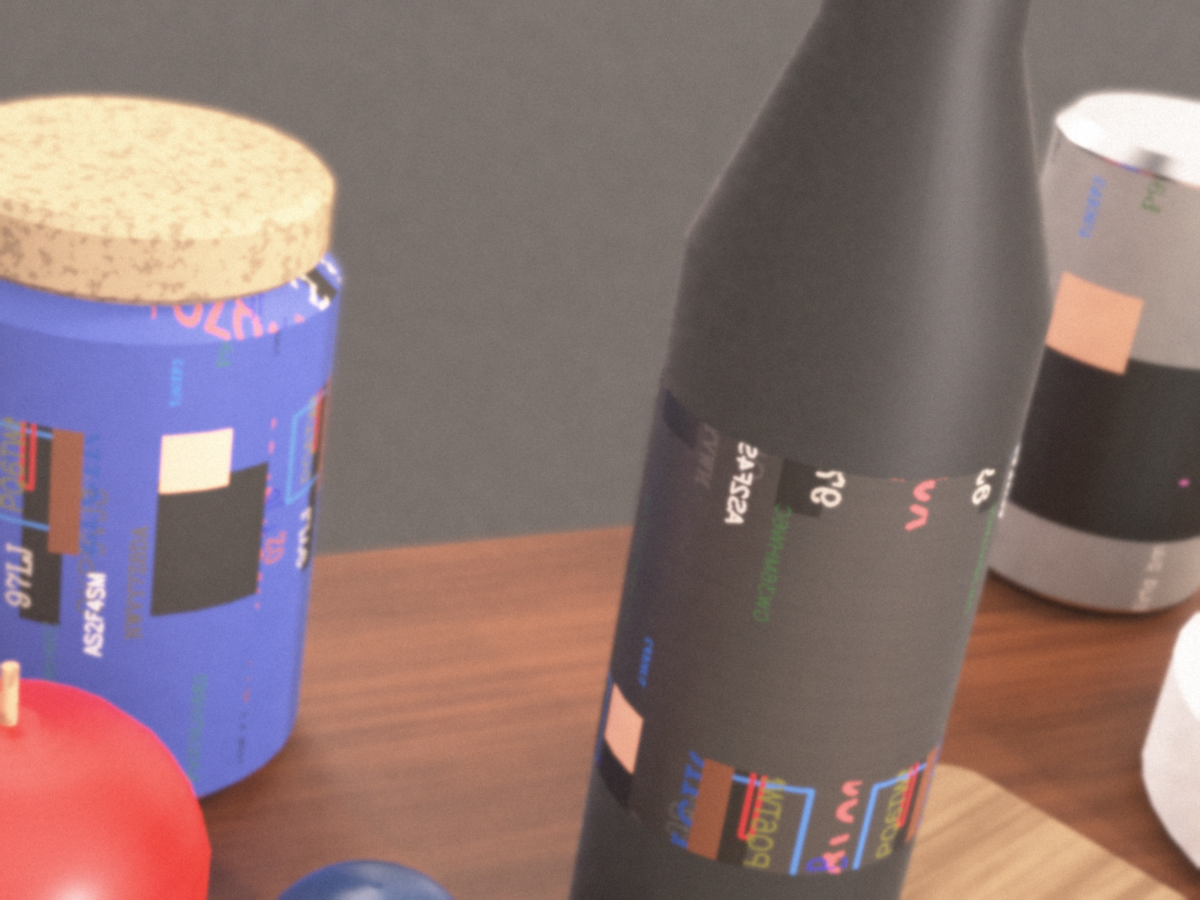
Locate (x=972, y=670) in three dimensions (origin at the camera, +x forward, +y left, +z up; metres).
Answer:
(0.502, -0.090, -0.053)

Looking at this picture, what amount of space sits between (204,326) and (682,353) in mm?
86

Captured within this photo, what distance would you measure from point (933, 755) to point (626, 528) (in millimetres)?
194

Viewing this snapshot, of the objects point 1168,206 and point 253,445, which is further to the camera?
point 1168,206

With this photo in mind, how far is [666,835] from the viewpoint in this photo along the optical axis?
35.2 cm

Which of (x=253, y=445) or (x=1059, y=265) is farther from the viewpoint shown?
(x=1059, y=265)

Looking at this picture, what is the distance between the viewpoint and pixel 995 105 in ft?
1.006

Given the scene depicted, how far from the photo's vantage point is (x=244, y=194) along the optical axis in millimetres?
368

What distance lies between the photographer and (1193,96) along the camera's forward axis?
373.8 centimetres

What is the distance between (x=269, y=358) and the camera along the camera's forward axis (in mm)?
368

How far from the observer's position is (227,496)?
374 mm

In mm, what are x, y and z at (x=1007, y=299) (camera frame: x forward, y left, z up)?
(313, -61, 23)

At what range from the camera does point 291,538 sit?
395mm

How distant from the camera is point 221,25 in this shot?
126.39 inches

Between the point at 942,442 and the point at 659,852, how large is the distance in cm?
9.0

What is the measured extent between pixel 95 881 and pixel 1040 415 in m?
0.289

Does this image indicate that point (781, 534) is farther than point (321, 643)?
No
